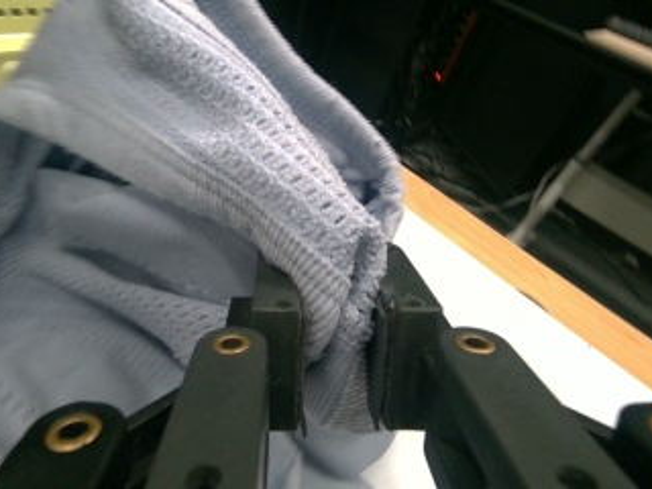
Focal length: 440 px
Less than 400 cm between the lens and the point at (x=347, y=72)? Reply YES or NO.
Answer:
YES.
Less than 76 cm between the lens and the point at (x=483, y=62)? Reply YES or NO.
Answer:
NO.
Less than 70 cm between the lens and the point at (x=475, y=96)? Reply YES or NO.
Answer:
NO.
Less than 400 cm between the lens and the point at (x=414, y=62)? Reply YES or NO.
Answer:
YES.
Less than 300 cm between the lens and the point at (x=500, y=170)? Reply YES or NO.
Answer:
YES.
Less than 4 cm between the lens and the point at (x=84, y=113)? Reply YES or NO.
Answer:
NO.
